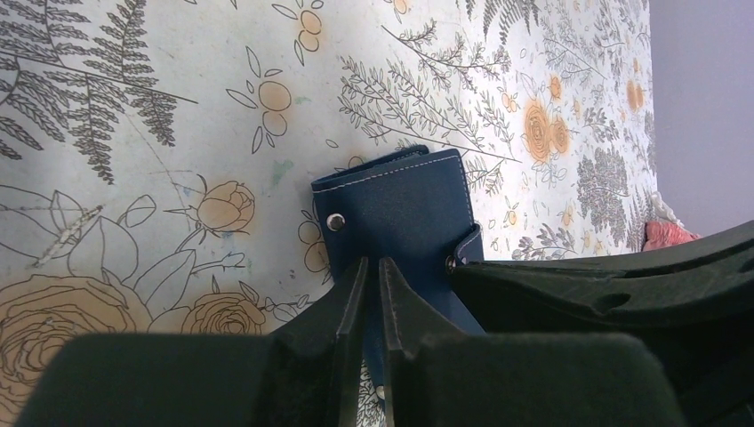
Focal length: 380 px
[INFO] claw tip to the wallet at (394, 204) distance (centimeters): 2.7
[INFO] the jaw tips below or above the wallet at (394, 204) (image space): below
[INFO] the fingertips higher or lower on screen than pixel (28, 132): lower
